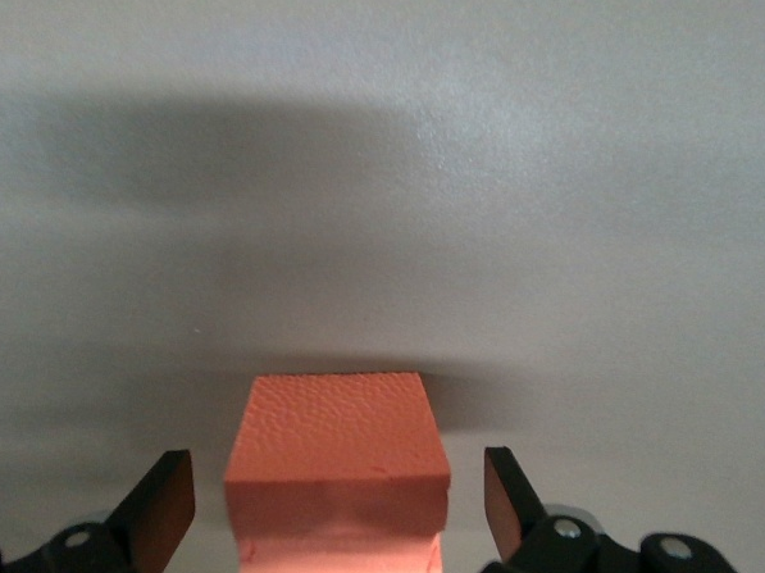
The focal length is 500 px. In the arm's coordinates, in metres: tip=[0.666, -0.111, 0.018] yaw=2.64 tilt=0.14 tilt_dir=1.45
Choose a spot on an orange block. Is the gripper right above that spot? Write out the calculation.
Orange block: at (338, 462)
Going straight down, the gripper lands at: (339, 456)
Error right in the picture ~ 0.000 m
Error up in the picture ~ 0.016 m
Picture right, in the arm's axes = (cos(yaw), sin(yaw)) = (cos(2.64), sin(2.64)) = (-0.877, 0.481)
Picture up, in the arm's axes = (-sin(yaw), cos(yaw)) = (-0.481, -0.877)
Move = error right * picture right + error up * picture up = 0.000 * (-0.877, 0.481) + 0.016 * (-0.481, -0.877) = (-0.008, -0.014) m
Target = tip + move = (0.666, -0.111) + (-0.008, -0.014) = (0.658, -0.125) m
Length of the move = sqrt((-0.008)**2 + (-0.014)**2) = 0.016 m
Lined up (within 0.02 m)? 0.016 < 0.02, so yes
